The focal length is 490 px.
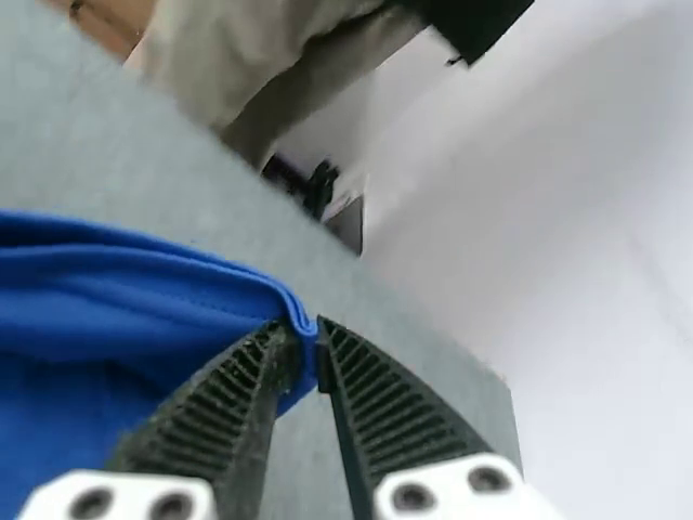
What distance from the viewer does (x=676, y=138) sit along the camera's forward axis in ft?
2.158

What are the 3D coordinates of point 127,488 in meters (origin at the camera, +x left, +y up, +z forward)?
(0.031, -0.034, 0.072)

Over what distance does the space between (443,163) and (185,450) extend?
3.746ft

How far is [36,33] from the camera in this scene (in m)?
0.431

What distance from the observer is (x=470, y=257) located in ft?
2.898

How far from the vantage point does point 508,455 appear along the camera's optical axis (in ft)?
1.761

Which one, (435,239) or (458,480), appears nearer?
(458,480)

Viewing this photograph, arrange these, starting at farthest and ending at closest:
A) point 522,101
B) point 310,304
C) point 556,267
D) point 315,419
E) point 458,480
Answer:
point 522,101 → point 556,267 → point 310,304 → point 315,419 → point 458,480

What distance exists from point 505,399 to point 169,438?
0.576m

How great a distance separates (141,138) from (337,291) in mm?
232

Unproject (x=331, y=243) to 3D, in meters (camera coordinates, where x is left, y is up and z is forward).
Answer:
(0.009, 0.011, 0.543)

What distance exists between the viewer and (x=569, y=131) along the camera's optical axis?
853 mm

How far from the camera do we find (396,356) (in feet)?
1.648

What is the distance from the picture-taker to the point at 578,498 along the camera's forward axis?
0.499m

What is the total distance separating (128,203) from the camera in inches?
15.30

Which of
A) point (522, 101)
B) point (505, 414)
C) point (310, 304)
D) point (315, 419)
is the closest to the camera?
point (315, 419)

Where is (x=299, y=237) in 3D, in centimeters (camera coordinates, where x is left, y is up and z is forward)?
(4.3, 1.6, 50.9)

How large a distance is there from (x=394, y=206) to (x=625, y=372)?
758mm

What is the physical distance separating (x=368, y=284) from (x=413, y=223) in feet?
1.950

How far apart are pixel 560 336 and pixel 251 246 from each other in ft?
1.395

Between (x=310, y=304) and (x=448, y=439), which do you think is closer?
(x=448, y=439)

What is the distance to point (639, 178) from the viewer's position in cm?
67.5

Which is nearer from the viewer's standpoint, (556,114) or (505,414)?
(505,414)
